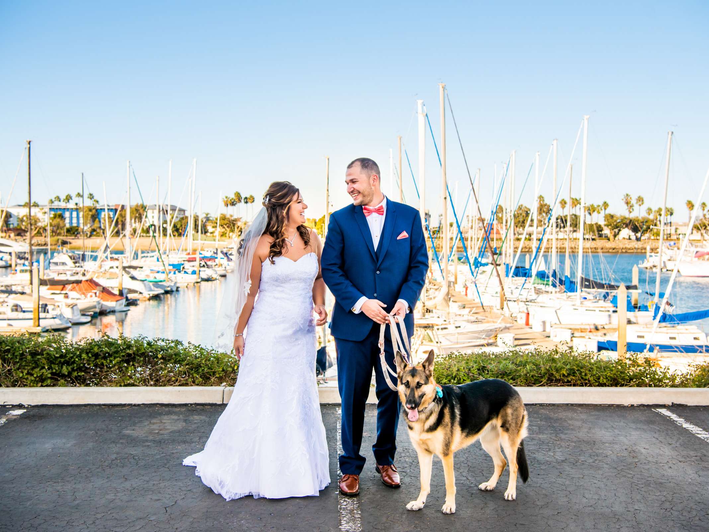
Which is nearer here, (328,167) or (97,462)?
(97,462)

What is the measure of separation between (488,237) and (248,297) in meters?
27.2

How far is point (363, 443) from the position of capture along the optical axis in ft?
18.9

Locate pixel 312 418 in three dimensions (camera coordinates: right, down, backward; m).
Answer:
(-0.35, 1.28, -4.85)

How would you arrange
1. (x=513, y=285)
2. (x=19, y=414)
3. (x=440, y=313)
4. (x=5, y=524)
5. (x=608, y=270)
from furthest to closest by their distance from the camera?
(x=608, y=270) > (x=513, y=285) > (x=440, y=313) > (x=19, y=414) > (x=5, y=524)

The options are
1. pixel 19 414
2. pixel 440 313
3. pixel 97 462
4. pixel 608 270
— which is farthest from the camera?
pixel 608 270

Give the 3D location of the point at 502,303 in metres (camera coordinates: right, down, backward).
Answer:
(8.11, 2.05, -31.57)

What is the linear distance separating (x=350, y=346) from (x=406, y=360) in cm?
63

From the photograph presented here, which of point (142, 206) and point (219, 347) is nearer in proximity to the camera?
point (219, 347)

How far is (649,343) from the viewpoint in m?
19.6

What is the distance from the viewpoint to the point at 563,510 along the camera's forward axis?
425 centimetres

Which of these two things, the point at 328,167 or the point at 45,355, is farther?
the point at 328,167

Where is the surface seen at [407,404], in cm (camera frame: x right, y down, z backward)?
(37, 96, -398)

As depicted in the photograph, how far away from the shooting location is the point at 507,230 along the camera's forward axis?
4067 cm

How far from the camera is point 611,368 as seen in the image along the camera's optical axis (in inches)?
293

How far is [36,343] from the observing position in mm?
7632

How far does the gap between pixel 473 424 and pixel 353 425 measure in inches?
39.3

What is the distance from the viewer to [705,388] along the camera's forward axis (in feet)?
23.6

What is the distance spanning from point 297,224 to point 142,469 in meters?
2.50

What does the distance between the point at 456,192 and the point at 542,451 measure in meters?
47.7

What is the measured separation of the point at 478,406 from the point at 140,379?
4.70 metres

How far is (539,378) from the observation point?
291 inches

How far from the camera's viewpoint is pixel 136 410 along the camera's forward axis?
6.50 metres
